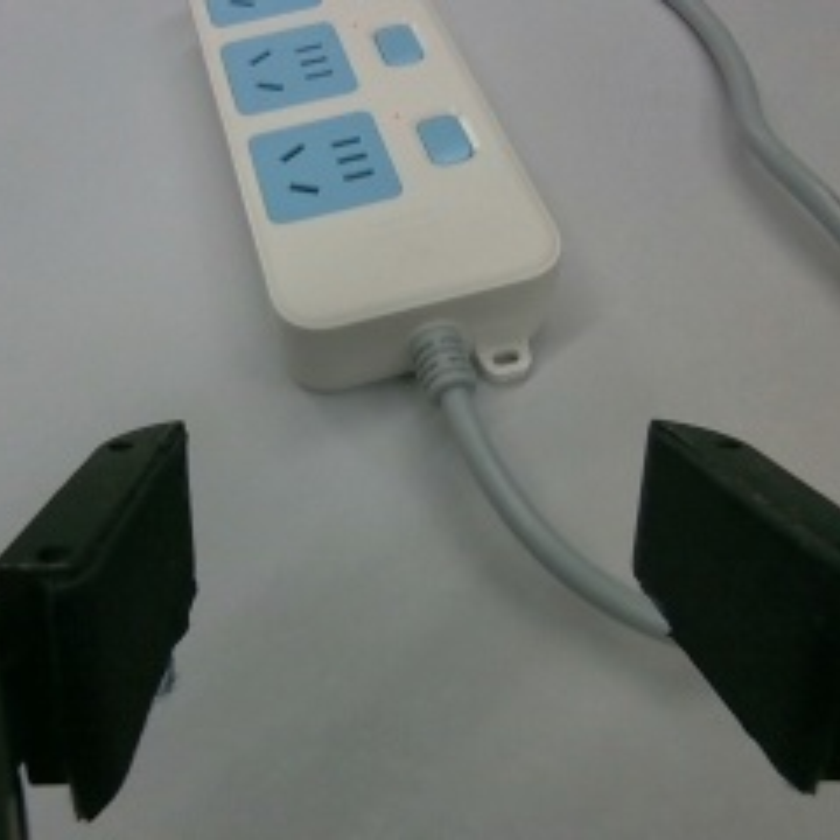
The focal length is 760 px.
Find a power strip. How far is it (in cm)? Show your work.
Pixel: (404, 232)
Edges: (251, 217), (507, 148)
Apparent size = √((507 - 251)² + (217 - 148)²) = 265 px
Physical size ≈ 6.9 cm
Distance = focal length × physical size / apparent size = 760 × 6.9 / 265 = 19.8 cm
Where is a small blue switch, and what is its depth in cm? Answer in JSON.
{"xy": [442, 131], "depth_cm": 20.0}
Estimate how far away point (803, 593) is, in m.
0.071
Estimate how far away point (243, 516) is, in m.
0.181
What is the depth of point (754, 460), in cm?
8.8
